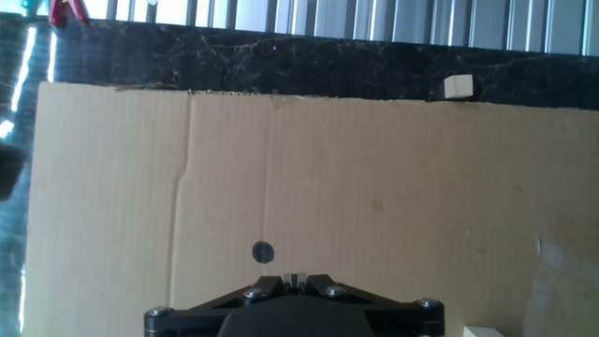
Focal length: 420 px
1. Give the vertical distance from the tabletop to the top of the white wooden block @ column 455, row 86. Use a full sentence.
The top of the white wooden block @ column 455, row 86 is 0.021 m above the tabletop.
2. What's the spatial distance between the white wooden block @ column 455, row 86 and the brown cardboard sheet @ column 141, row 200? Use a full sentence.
The white wooden block @ column 455, row 86 and the brown cardboard sheet @ column 141, row 200 sit about 0.324 m from each other.
